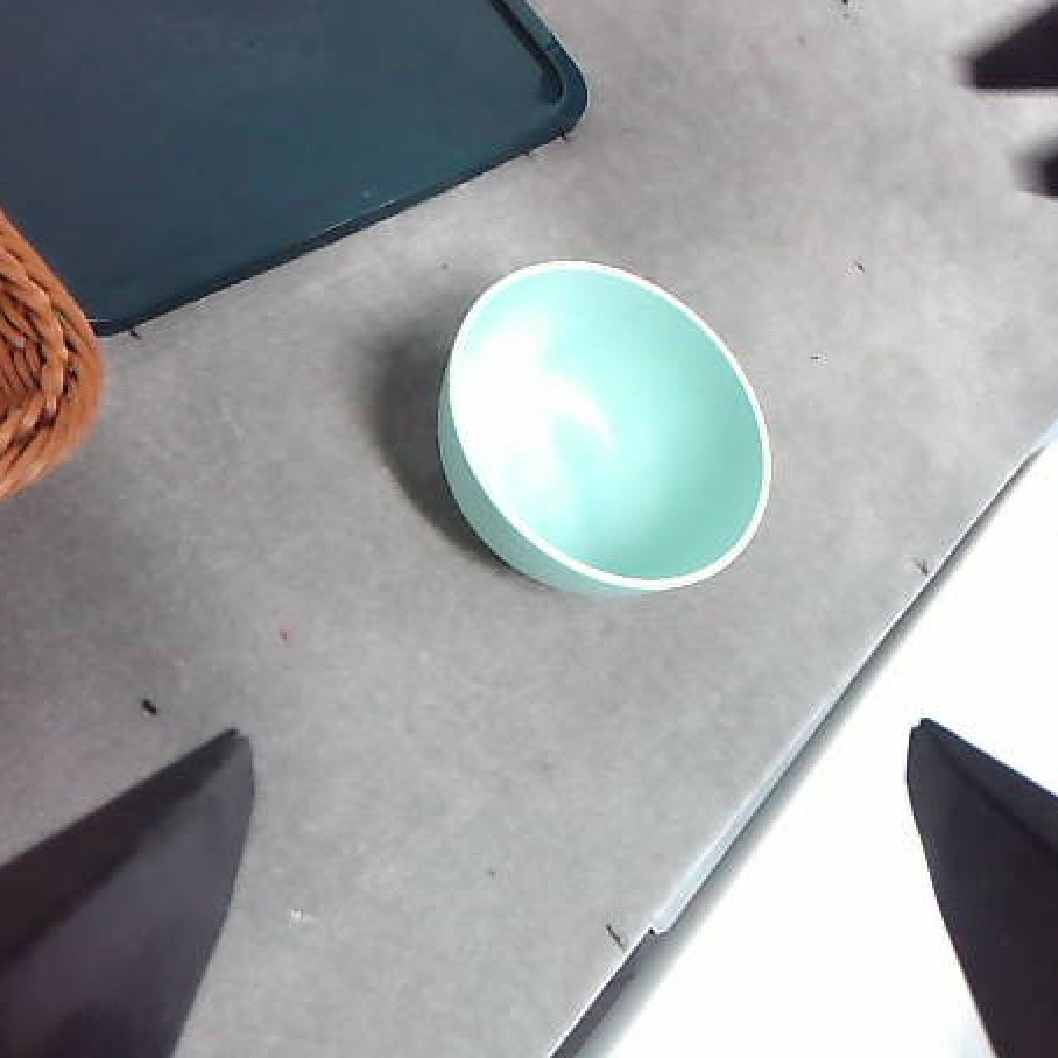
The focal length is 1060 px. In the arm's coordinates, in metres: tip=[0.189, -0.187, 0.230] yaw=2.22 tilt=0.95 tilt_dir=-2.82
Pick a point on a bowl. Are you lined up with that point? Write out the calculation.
Bowl: pixel (607, 425)
Spot straight below the gripper: (279, 966)
Error right in the picture ≈ 0.098 m
Error up in the picture ≈ 0.199 m
Picture right, in the arm's axes = (cos(yaw), sin(yaw)) = (cos(2.22), sin(2.22)) = (-0.605, 0.797)
Picture up, in the arm's axes = (-sin(yaw), cos(yaw)) = (-0.797, -0.605)
Move = error right * picture right + error up * picture up = 0.098 * (-0.605, 0.797) + 0.199 * (-0.797, -0.605) = (-0.218, -0.042) m
Target = tip + move = (0.189, -0.187) + (-0.218, -0.042) = (-0.029, -0.229) m
Distance to move = sqrt((-0.218)^2 + (-0.042)^2) = 0.222 m
Lined up (within 0.02 m)? 0.222 >= 0.02, so no
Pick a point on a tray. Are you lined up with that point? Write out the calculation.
Tray: pixel (194, 103)
Spot straight below the gripper: (279, 966)
Error right in the picture ≈ -0.072 m
Error up in the picture ≈ 0.283 m
Picture right, in the arm's axes = (cos(yaw), sin(yaw)) = (cos(2.22), sin(2.22)) = (-0.605, 0.797)
Picture up, in the arm's axes = (-sin(yaw), cos(yaw)) = (-0.797, -0.605)
Move = error right * picture right + error up * picture up = -0.072 * (-0.605, 0.797) + 0.283 * (-0.797, -0.605) = (-0.182, -0.229) m
Target = tip + move = (0.189, -0.187) + (-0.182, -0.229) = (0.007, -0.416) m
Distance to move = sqrt((-0.182)^2 + (-0.229)^2) = 0.293 m
Lined up (within 0.02 m)? 0.293 >= 0.02, so no
